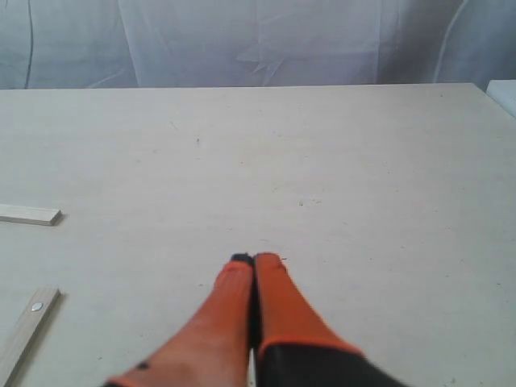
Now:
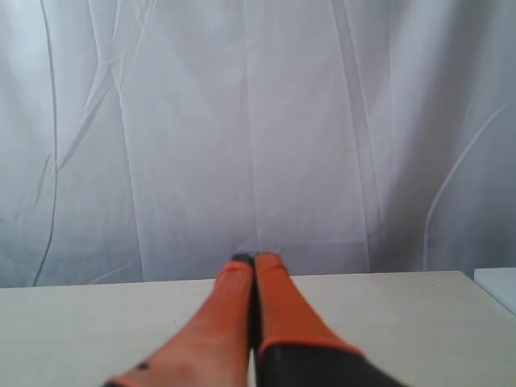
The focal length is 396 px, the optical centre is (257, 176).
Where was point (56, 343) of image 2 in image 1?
[54, 141]
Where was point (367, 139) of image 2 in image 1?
out of view
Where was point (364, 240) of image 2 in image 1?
[375, 50]
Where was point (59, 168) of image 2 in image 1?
out of view
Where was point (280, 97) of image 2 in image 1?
out of view
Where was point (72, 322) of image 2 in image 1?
[68, 123]
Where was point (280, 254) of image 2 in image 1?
[283, 65]
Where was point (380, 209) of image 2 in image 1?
[400, 13]
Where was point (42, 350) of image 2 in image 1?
[41, 146]
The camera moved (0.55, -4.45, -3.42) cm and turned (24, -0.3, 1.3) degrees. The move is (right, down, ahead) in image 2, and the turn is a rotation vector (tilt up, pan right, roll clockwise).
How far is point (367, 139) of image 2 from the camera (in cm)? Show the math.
Same point in image 1: out of view, so can't triangulate
Estimated depth: about 74.0 cm
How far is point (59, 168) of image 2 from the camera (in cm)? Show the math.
Same point in image 1: out of view, so can't triangulate
Estimated depth: about 77.9 cm
